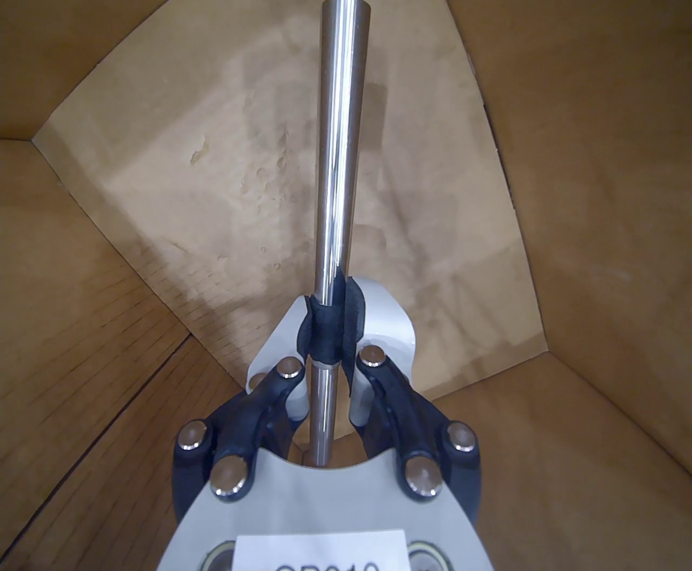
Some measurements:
> How far away from the viewer does point (x=61, y=96) sit? (in inches)
4.9 inches
> How far away from the viewer does point (x=104, y=257) sit? (in inches)
6.0 inches
> How far away from the viewer does the bare brown box floor at (x=227, y=172) sit? (in inches)
5.7 inches
> How far away from the viewer does the shiny metal rod at (x=338, y=162) sit? (in inches)
3.7 inches
> How far away from the viewer does point (x=184, y=101) sit? (in inches)
5.1 inches
> How far away from the viewer does point (x=65, y=330) sit? (in inches)
4.5 inches
